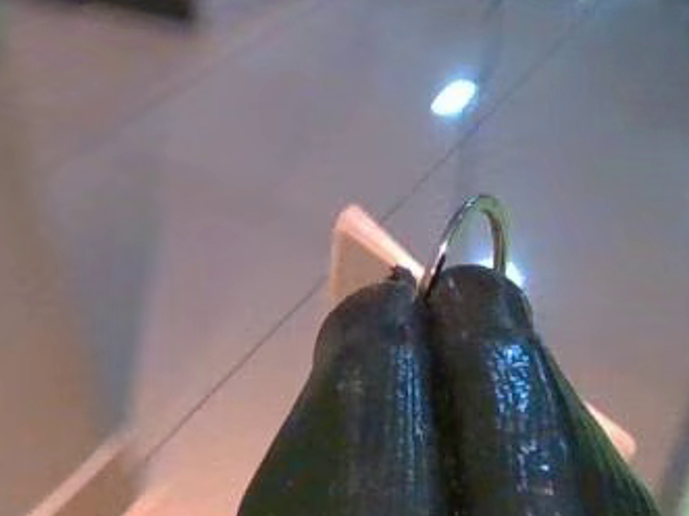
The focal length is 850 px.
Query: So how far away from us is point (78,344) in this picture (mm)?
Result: 774 mm
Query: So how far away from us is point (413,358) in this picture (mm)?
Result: 75 mm
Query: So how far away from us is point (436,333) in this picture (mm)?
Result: 79 mm
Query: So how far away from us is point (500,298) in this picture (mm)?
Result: 81 mm
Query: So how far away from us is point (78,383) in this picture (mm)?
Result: 794 mm
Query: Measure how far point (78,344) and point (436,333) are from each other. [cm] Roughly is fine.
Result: 74 cm
